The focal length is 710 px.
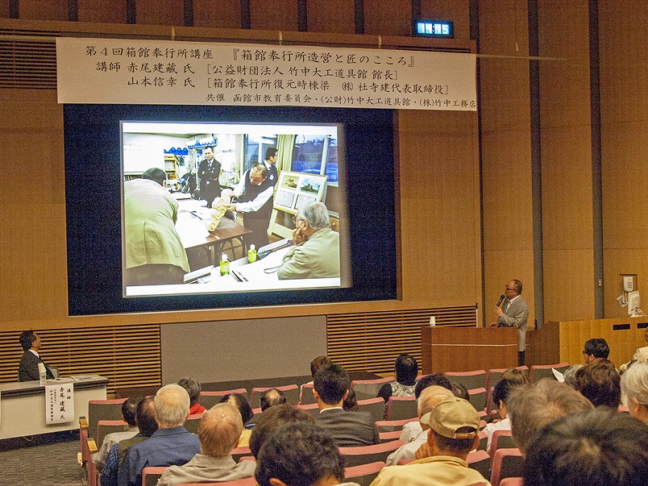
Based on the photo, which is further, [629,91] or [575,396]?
[629,91]

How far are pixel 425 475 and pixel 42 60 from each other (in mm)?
7760

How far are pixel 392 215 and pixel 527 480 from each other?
880 cm

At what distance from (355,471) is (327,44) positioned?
734cm

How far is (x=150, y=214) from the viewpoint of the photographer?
339 inches

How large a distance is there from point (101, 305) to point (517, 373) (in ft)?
19.4

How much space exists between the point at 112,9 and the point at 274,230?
11.0 feet

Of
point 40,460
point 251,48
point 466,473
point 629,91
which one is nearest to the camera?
point 466,473

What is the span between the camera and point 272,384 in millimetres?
8546

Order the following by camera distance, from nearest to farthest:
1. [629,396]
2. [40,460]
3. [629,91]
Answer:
[629,396]
[40,460]
[629,91]

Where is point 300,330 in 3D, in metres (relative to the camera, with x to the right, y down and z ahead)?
(-0.31, 1.13, 9.19)

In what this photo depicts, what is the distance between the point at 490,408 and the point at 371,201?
171 inches

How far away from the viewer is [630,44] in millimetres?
9817

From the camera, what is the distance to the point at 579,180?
33.0 ft

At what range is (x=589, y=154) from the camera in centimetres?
1007

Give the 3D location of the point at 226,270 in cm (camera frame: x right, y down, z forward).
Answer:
(-122, 34, 891)

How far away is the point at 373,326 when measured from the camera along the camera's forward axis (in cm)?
956

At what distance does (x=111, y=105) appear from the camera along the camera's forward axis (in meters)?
8.57

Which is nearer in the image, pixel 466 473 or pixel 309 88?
pixel 466 473

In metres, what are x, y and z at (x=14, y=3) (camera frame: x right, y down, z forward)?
(-3.66, -2.82, 8.36)

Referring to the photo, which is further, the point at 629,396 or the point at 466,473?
the point at 629,396

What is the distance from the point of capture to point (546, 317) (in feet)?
33.6

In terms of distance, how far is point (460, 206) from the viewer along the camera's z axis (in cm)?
984
